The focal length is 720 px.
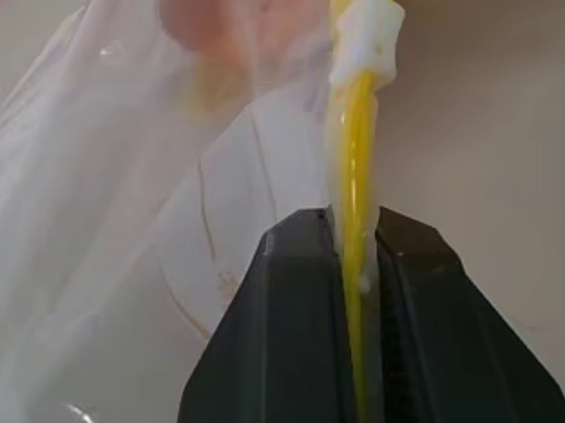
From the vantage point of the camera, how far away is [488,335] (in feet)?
0.23

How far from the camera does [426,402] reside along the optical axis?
0.211 ft

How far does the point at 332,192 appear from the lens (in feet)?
0.27

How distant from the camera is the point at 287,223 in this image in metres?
0.08

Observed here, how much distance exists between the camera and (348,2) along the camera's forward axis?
9.7 centimetres

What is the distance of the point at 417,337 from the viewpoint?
0.225ft

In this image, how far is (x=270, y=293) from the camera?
0.07 m

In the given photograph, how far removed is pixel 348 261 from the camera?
80 mm

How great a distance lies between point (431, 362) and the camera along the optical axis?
0.07 metres
